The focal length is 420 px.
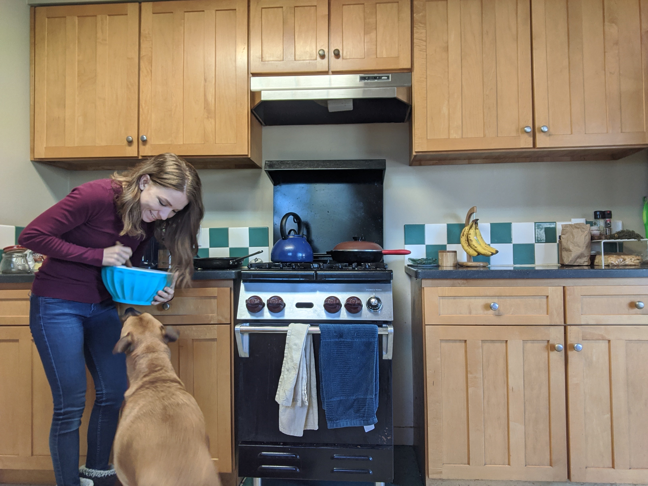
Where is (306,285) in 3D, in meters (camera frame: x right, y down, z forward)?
(-0.07, 0.17, 1.71)

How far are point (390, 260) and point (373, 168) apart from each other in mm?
550

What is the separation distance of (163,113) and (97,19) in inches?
23.5

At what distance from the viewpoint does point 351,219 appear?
235 cm

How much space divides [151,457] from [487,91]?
6.54 feet

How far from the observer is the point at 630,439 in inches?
65.6

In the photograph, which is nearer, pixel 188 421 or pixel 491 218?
pixel 188 421

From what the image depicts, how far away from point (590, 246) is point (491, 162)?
0.65 m

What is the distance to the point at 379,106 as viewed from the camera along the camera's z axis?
7.11 feet

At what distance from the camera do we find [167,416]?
4.02ft

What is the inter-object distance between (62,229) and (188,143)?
0.87m

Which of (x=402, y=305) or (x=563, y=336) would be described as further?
(x=402, y=305)

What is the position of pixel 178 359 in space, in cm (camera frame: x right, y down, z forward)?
(-61, 49, 177)

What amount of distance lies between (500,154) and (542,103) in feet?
0.95

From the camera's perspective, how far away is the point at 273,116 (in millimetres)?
2283

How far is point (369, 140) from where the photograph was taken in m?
2.38

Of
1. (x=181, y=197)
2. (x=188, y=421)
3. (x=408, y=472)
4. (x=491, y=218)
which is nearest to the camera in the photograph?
(x=188, y=421)

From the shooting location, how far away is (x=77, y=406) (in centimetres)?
148

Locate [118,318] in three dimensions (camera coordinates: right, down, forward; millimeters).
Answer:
(-801, 295, 1649)

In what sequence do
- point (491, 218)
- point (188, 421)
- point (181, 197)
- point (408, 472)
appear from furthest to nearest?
point (491, 218), point (408, 472), point (181, 197), point (188, 421)

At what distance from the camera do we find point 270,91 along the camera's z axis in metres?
2.01

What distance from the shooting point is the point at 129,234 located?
4.89 feet

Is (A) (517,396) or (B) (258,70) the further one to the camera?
(B) (258,70)
